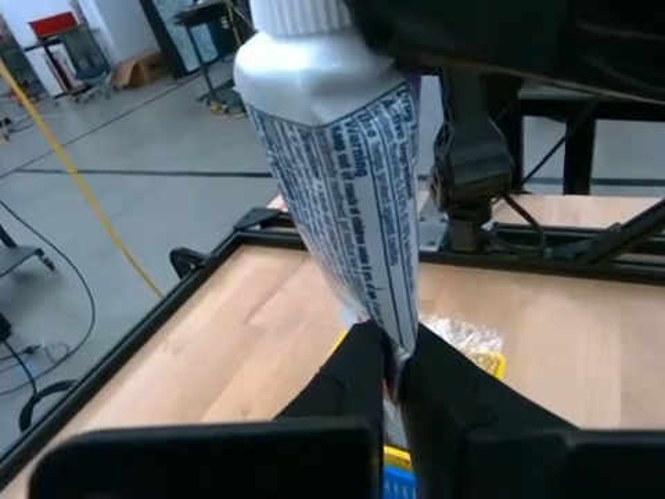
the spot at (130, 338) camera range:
0.580 meters.
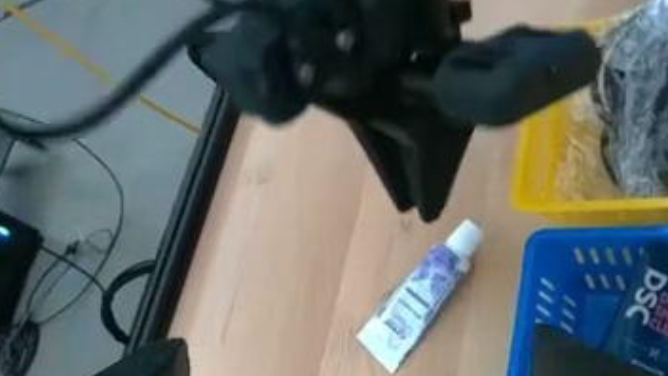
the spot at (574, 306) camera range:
0.316 meters.
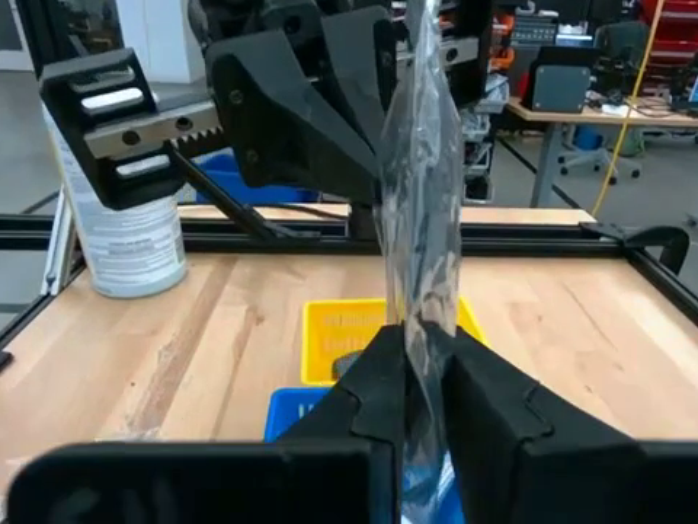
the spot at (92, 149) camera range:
0.178 meters.
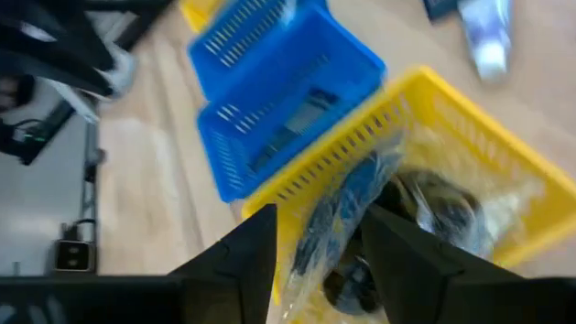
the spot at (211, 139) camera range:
0.275 meters.
